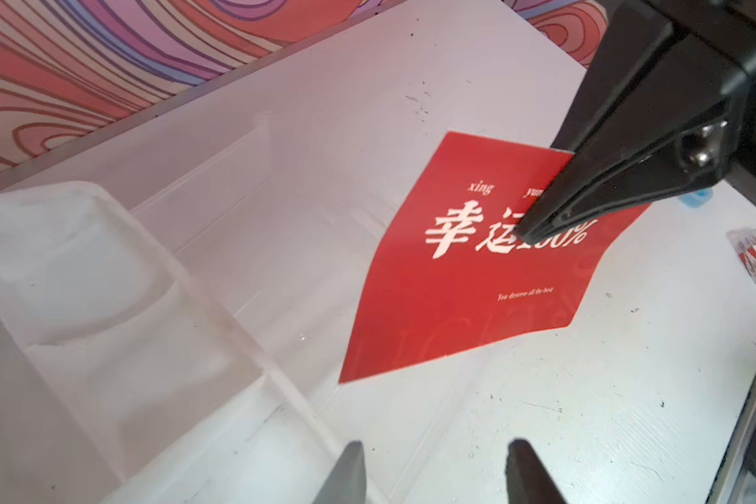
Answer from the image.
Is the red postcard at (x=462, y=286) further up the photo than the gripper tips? Yes
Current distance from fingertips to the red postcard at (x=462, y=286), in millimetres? About 89 mm
